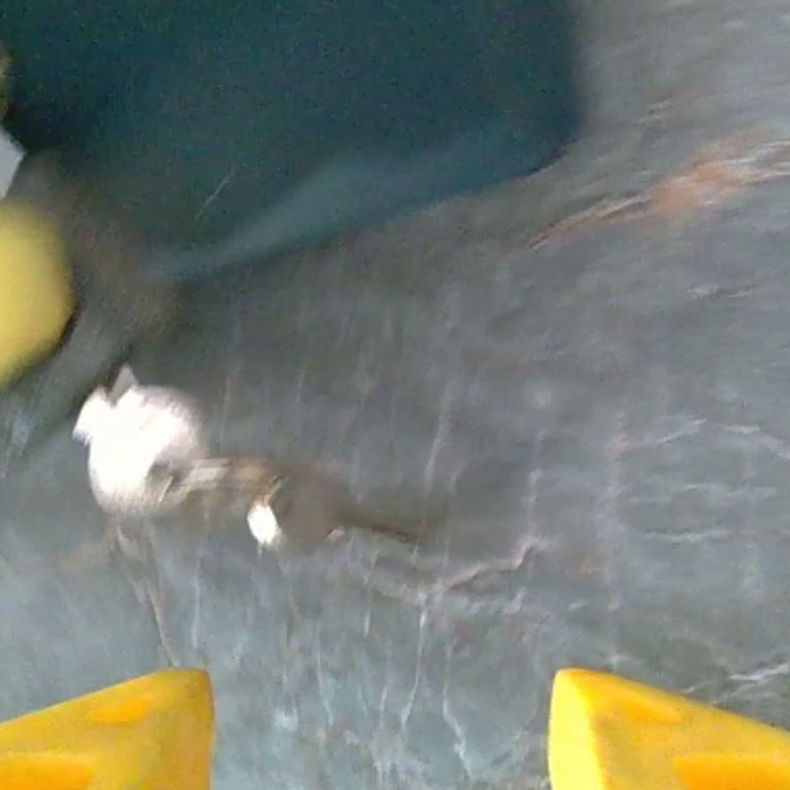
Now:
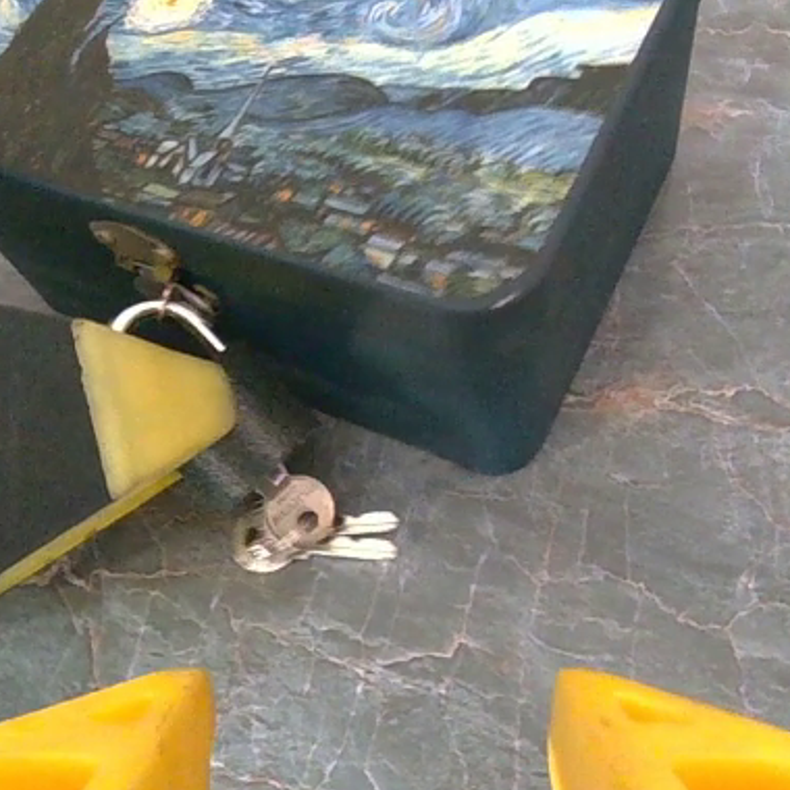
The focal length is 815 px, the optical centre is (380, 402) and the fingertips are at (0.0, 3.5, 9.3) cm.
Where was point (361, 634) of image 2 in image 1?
[415, 555]
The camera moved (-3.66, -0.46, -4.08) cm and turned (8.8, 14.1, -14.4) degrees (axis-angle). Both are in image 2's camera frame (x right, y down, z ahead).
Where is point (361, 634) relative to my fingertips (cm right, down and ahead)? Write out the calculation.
Match in image 1: (415, 555)
Lens distortion: small
Corrected for the turn = (415, 555) rotated by (-8.8, -14.1, 14.4) degrees = (152, 673)
Shift in x = 152 − 361 = -209 px
Pixels from centre = 152 − 380 = -228 px
Depth = (focal length × move right − pixels from centre × move ahead) / shift = (815 × (-3.66) − (-228) × (-4.08)) / (-209) = (-2982.9 − 930.24) / (-209) = -3913.14 / (-209) = 18.7 cm
Right of the camera = (x − centre x) × depth / focal length = (361 − 380) × 18.7 / 815 = -0.4 cm
Down from the camera = (y − centre y) × depth / focal length = (634 − 402) × 18.7 / 815 = 5.3 cm
Offset = (right, down, depth) − fingertips = (-0.4, 5.3, 18.7) − (0.0, 3.5, 9.3) = (-0.4, 1.8, 9.4) cm
Would closing now pinch that exact spot? no
